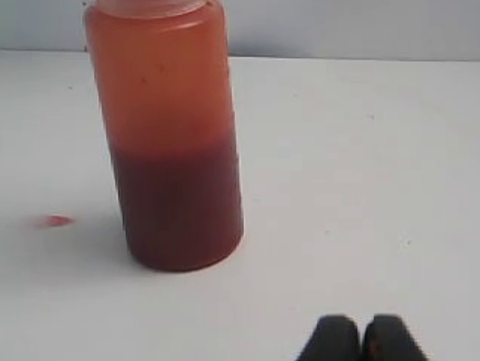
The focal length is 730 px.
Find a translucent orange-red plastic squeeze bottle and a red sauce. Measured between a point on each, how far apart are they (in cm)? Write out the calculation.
Translucent orange-red plastic squeeze bottle: pixel (156, 27), depth: about 36.5 cm
Red sauce: pixel (178, 199), depth: about 41.7 cm
Difference across the image: about 8.5 cm
Depth difference = 41.7 - 36.5 = 5.2 cm
Total distance = sqrt(difference across the image^2 + depth difference^2) = sqrt(8.5^2 + 5.2^2) = 10.0 cm
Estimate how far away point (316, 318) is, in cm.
40.7
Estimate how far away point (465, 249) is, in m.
0.465
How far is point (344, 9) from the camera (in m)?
0.714
